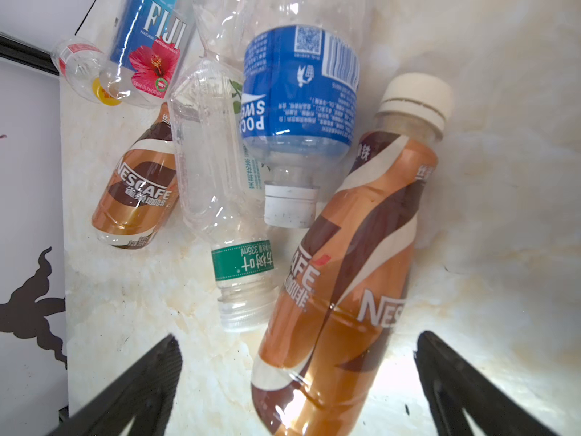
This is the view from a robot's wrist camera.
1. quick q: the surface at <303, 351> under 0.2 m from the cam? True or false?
True.
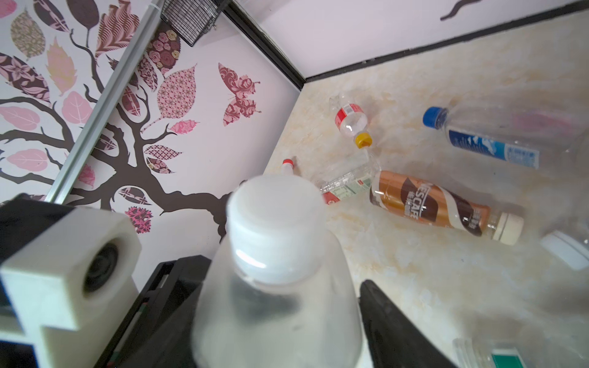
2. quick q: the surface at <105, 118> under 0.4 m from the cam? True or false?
False.
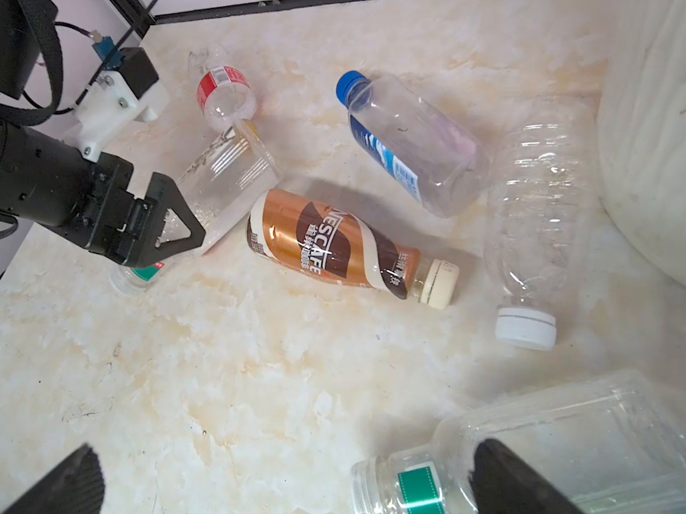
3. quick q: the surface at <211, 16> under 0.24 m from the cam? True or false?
False.
